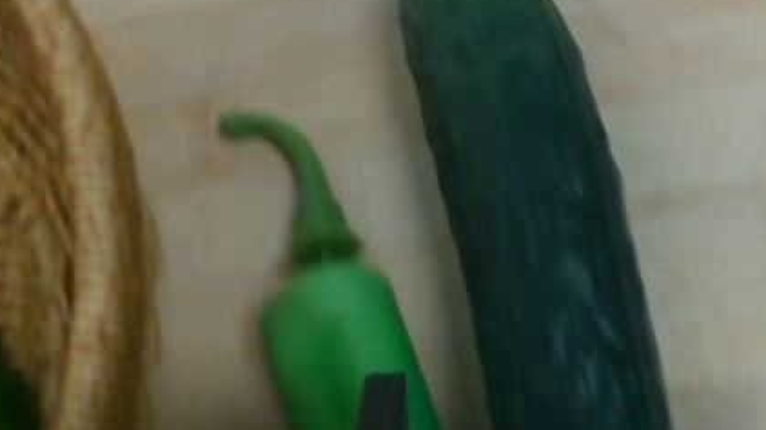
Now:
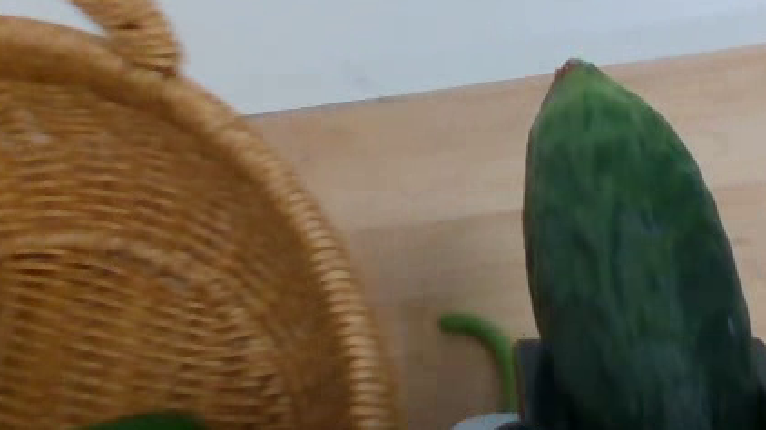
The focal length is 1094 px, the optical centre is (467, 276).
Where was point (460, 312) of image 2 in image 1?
[246, 109]
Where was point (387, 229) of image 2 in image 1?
[160, 15]
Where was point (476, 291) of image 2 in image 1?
[271, 79]
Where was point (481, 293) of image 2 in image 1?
[278, 81]
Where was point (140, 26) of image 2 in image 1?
out of view
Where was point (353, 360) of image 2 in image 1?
[61, 114]
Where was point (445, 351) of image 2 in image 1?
[238, 153]
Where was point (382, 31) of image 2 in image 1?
out of view
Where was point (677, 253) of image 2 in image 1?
moved
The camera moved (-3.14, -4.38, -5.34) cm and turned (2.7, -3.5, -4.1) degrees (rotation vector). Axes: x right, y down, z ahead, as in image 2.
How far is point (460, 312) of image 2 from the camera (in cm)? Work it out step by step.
Same point in image 1: (246, 109)
Lens distortion: small
Without the rotation = (246, 109) rotated by (-2.7, 3.5, 4.1) degrees = (326, 150)
Shift in y = 150 - 312 = -162 px
Pixels from centre = 150 - 276 = -126 px
Depth = (focal length * move down - pixels from centre * move ahead) / shift = (1094 * (-4.38) - (-126) * (-5.34)) / (-162) = (-4791.72 - 672.84) / (-162) = -5464.56 / (-162) = 33.7 cm
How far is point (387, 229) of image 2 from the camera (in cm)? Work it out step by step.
Same point in image 1: (160, 15)
Lens distortion: small
Without the rotation = (160, 15) rotated by (-2.7, 3.5, 4.1) degrees = (251, 54)
Shift in y = 54 - 229 = -175 px
Pixels from centre = 54 - 276 = -222 px
Depth = (focal length * move down - pixels from centre * move ahead) / shift = (1094 * (-4.38) - (-222) * (-5.34)) / (-175) = (-4791.72 - 1185.48) / (-175) = -5977.2 / (-175) = 34.2 cm
